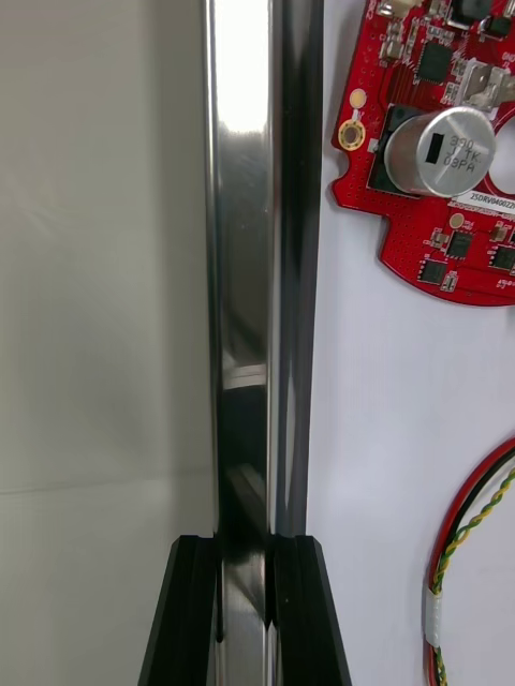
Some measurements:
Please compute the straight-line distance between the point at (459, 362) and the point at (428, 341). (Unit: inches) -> Roughly 0.5 in in a straight line.
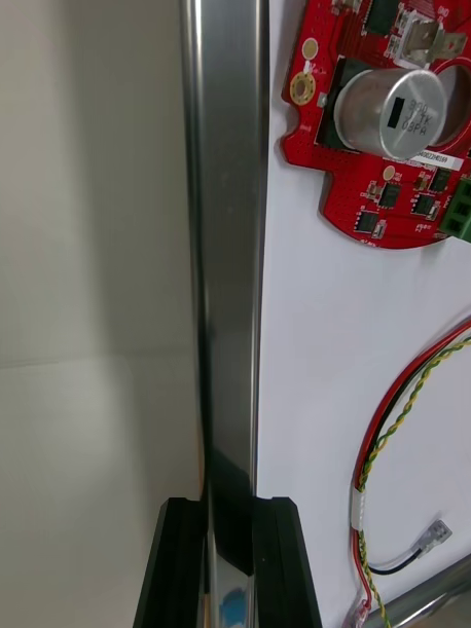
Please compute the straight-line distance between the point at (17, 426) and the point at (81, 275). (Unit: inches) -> Roughly 1.9 in in a straight line.
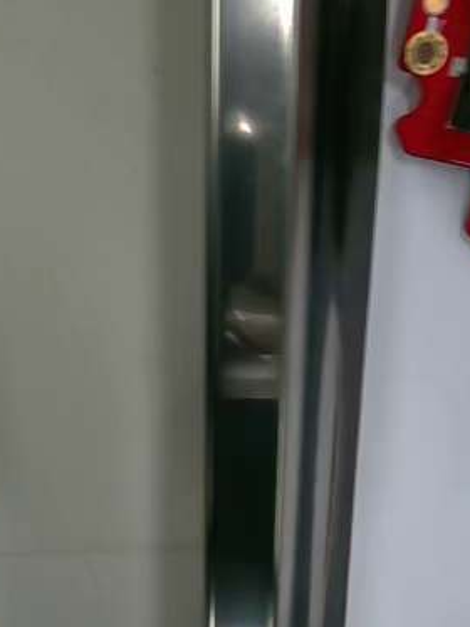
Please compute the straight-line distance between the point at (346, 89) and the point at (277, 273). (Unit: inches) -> Roughly 1.2 in in a straight line.
